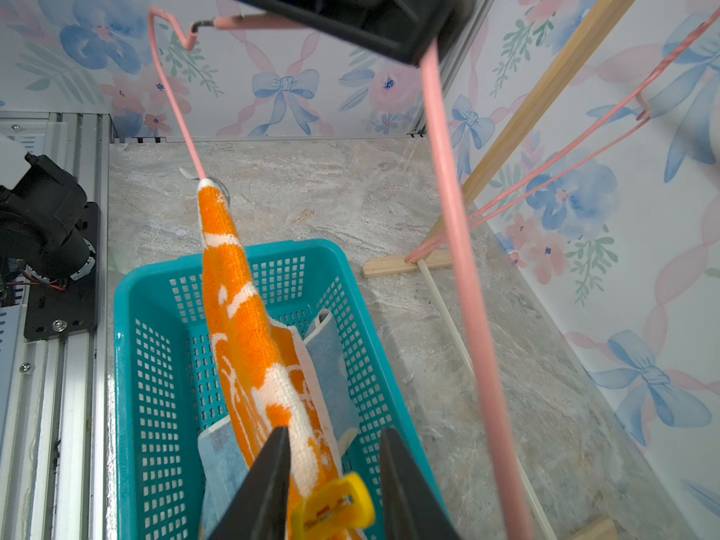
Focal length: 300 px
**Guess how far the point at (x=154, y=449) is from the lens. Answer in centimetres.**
About 27.7cm.

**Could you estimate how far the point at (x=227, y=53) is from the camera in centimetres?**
About 54.8cm.

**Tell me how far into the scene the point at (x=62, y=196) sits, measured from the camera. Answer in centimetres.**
About 31.1cm.

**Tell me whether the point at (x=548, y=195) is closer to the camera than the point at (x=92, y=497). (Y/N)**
N.

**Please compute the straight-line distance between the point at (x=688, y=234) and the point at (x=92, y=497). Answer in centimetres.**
About 79.5cm.

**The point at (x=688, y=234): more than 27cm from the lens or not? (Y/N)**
Y.

